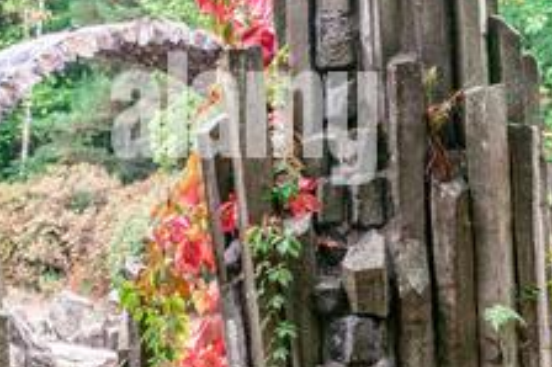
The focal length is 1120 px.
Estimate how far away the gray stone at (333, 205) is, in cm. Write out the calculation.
Edge pixels: (328, 179), (328, 224)
Physical size ≈ 20.2 cm
Size in the image = 224 - 179 = 45 px
Distance = focal length · physical size / size in the image = 1120 · 20.2 / 45 = 502.8 cm
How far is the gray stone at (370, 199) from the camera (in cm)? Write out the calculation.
Edge pixels: (378, 176), (378, 227)
Physical size ≈ 22.6 cm
Size in the image = 227 - 176 = 51 px
Distance = focal length · physical size / size in the image = 1120 · 22.6 / 51 = 496.3 cm
